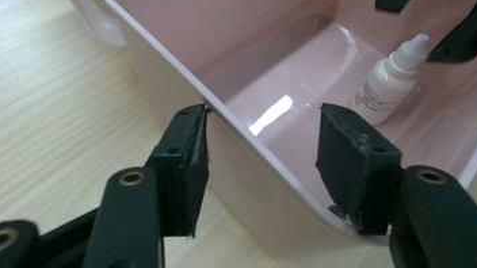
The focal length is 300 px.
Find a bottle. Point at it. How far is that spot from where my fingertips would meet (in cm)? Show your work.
Where the fingertips would meet: at (266, 125), depth ≈ 11.4 cm
Bottle: at (389, 83), depth ≈ 20.9 cm
Ahead = object depth - fingertip depth = 20.9 - 11.4 = 9.5 cm
Right of the fingertips ≈ 9.6 cm
Down from the fingertips ≈ -2.4 cm
Straight-line distance = √(ahead² + right² + down²) = √(9.5² + 9.6² + (-2.4)²) = 13.7 cm
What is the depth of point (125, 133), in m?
0.225
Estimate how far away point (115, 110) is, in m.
0.234
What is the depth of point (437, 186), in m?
0.061
